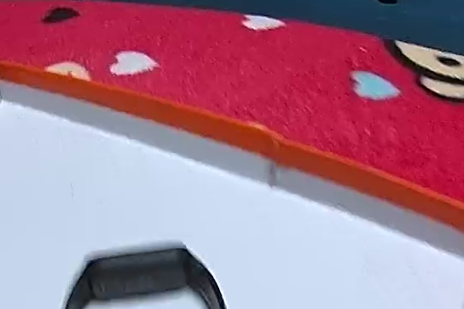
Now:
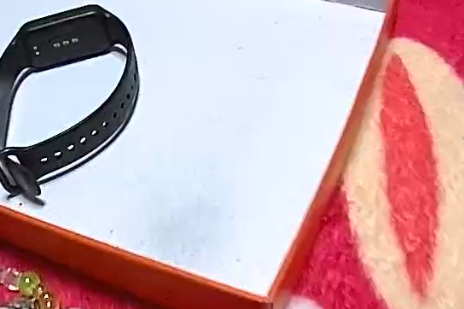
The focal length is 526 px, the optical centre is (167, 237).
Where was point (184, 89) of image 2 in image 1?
out of view
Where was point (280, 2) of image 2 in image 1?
[367, 239]
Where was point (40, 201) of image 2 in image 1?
out of view
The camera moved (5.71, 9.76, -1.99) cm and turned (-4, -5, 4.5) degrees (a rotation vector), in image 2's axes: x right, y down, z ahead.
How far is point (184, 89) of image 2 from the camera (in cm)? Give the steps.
Same point in image 1: out of view, so can't triangulate
Depth ≈ 21.9 cm
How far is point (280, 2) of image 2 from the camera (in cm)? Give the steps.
Same point in image 1: (367, 239)
Lens distortion: too large to triangulate
Depth ≈ 24.8 cm
